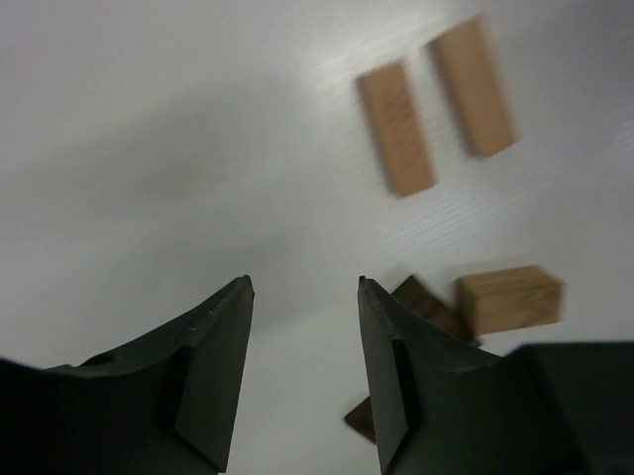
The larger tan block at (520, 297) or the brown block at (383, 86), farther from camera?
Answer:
The larger tan block.
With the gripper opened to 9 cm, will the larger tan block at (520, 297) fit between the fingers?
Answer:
Yes.
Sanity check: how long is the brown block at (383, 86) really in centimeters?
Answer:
Approximately 7.4 cm.
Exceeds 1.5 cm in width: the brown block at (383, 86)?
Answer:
Yes.
